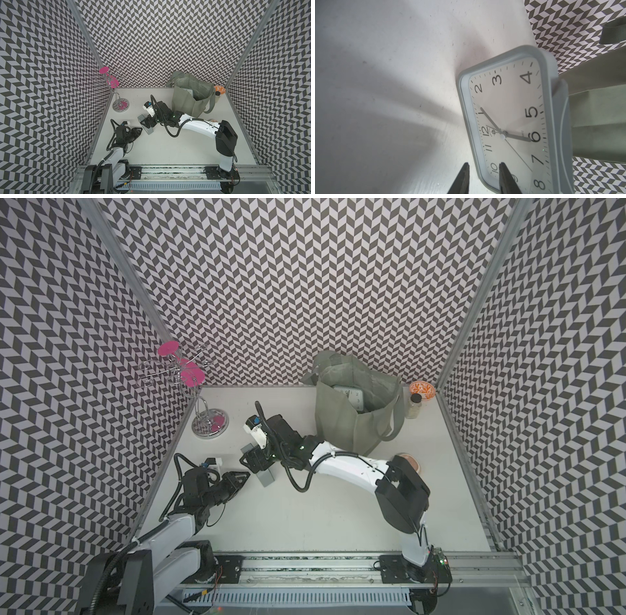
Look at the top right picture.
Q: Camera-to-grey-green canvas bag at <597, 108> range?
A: 26.7 centimetres
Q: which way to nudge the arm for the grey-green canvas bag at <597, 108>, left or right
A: right
